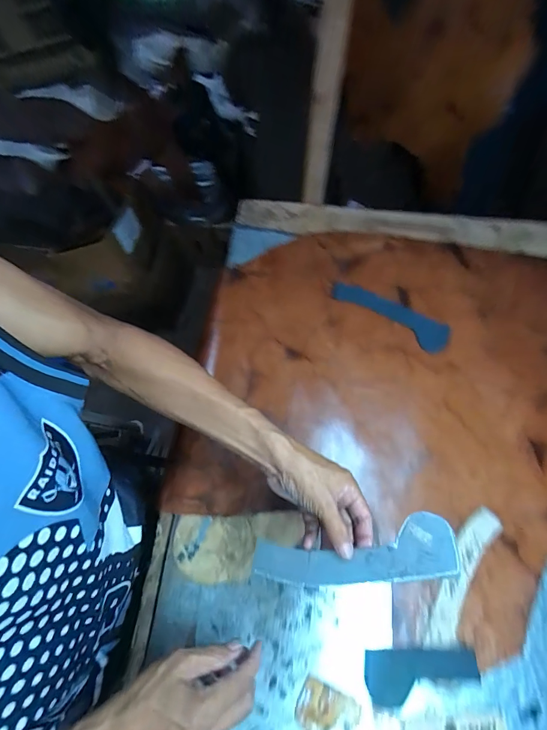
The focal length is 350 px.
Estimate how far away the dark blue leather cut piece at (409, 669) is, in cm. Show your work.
Endpoints: (364, 680), (480, 673)
True size ≈ 13.4 cm
Apparent size = √((480 − 364)² + (680 − 673)²) = 116 px
Distance = focal length × true size ÷ apparent size = 350 × 13.4 ÷ 116 = 40.4 cm
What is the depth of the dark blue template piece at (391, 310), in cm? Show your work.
Endpoints: (332, 289), (448, 343)
True size ≈ 21.8 cm
Apparent size = √((448 − 332)² + (343 − 289)²) = 128 px
Distance = focal length × true size ÷ apparent size = 350 × 21.8 ÷ 128 = 59.6 cm
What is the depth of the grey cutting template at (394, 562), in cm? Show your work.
Endpoints: (252, 562), (456, 543)
True size ≈ 20.8 cm
Apparent size = √((456 − 252)² + (562 − 543)²) = 205 px
Distance = focal length × true size ÷ apparent size = 350 × 20.8 ÷ 205 = 35.5 cm
